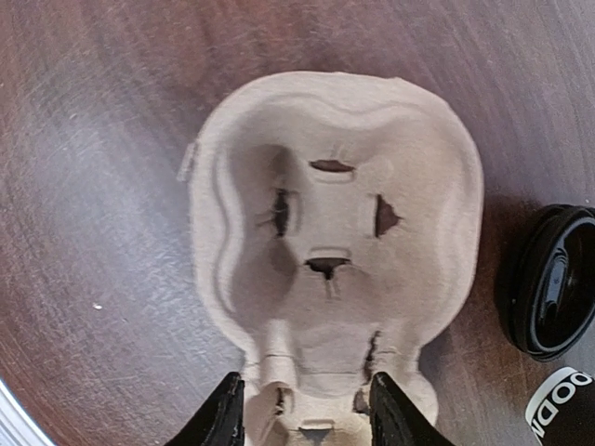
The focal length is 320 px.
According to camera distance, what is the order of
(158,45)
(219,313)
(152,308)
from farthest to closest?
(152,308), (158,45), (219,313)

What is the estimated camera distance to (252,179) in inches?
4.63

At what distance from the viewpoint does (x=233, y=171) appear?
0.345 ft

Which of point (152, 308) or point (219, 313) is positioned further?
point (152, 308)

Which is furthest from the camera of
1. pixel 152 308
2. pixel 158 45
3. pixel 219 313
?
pixel 152 308

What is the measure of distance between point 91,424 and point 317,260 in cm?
20.6

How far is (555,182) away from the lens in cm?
15.3

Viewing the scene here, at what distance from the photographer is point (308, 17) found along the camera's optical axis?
0.132m

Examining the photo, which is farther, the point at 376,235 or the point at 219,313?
the point at 376,235

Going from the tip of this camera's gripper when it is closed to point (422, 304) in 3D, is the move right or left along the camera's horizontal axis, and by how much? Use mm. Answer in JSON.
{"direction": "right", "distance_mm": 47}

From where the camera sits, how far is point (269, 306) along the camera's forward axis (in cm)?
12.3

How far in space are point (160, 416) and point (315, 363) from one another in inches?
5.07

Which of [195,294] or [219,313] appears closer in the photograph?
[219,313]

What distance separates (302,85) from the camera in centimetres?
9.6

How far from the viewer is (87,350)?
0.497ft

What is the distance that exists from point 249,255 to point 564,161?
0.652ft

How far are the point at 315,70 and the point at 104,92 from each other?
108 millimetres

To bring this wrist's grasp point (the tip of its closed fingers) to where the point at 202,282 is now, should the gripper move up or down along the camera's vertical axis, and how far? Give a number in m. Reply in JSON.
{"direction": "up", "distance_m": 0.033}

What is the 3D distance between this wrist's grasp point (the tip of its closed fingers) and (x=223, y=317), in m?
0.039

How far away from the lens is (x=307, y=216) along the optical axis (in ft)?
0.475

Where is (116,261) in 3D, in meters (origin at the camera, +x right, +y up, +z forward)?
(-0.097, -0.021, 0.145)

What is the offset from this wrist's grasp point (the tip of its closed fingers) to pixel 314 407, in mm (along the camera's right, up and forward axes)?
(6, -54, 69)

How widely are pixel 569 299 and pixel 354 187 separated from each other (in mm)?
157

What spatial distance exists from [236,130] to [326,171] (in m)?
0.055

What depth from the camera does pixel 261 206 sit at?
0.403 ft

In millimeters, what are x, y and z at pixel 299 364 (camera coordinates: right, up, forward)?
(-1, -55, 112)

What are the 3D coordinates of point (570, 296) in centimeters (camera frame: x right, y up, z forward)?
(16.9, -4.8, 14.4)
